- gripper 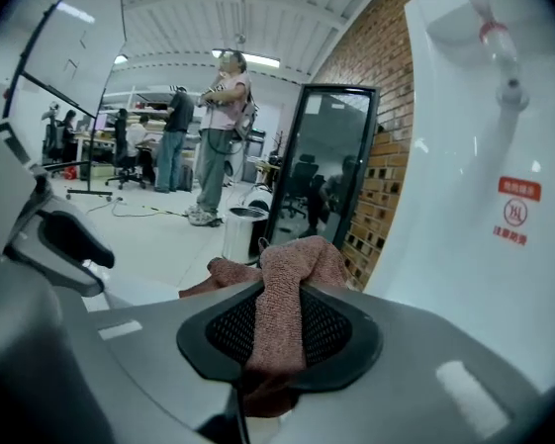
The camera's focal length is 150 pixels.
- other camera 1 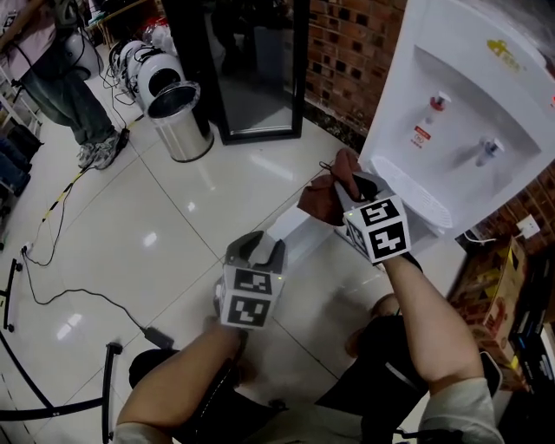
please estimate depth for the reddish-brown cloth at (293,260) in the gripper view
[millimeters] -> 105 millimeters.
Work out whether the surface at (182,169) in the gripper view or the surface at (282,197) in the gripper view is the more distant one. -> The surface at (182,169) in the gripper view.
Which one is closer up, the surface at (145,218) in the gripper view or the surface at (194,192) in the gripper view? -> The surface at (145,218) in the gripper view.
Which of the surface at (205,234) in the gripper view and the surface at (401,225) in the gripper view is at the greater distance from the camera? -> The surface at (205,234) in the gripper view.
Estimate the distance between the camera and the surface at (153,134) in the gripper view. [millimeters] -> 1893 millimeters.
